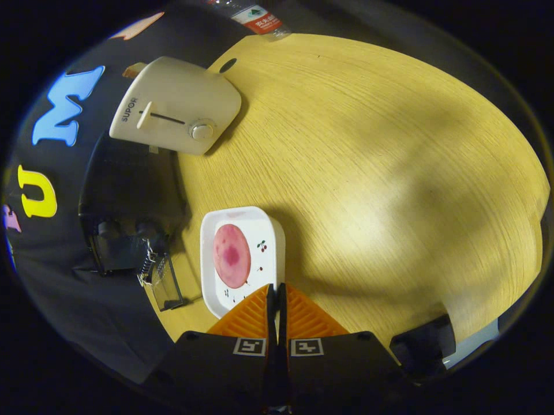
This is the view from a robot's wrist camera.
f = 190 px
distance from the wooden table at (x=399, y=173) to the cream pop-up toaster at (x=176, y=109) is roughly 245 millimeters
From the viewpoint of this photo, the cream pop-up toaster at (x=176, y=109) is 171 millimeters away.
The wooden table at (x=399, y=173) lies at roughly 111 millimeters from the camera.
Relative to point (x=286, y=138), the black toaster oven at (x=130, y=199) is further back by 30 millimeters.
The distance from point (x=306, y=193) to the black toaster oven at (x=130, y=199) is 254 millimeters.
